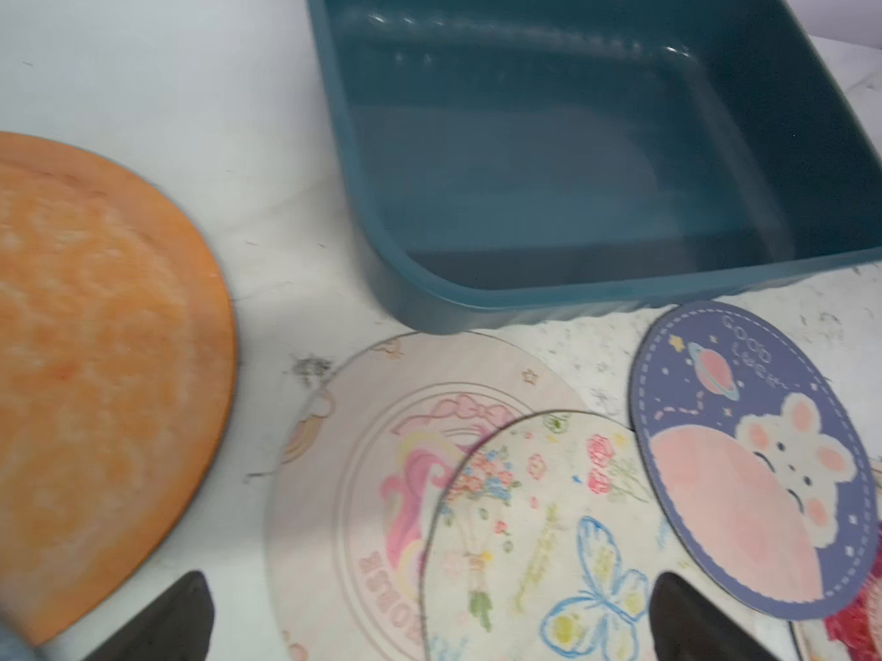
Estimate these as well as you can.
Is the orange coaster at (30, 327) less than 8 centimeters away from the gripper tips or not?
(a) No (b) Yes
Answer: (a) No
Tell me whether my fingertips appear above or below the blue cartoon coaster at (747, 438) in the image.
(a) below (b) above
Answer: (a) below
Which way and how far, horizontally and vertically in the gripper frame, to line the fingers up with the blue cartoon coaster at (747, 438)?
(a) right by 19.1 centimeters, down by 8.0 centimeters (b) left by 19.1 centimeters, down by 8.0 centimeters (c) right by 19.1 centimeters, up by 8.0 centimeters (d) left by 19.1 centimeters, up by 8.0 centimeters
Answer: (a) right by 19.1 centimeters, down by 8.0 centimeters
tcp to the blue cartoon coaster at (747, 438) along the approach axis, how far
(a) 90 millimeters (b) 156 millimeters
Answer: (b) 156 millimeters
